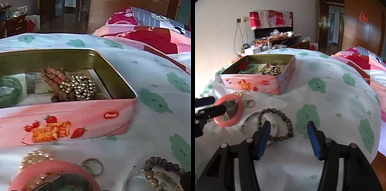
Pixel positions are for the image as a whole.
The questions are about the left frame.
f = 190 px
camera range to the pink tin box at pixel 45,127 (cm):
16.9
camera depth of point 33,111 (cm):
15.6
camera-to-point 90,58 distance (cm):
30.9
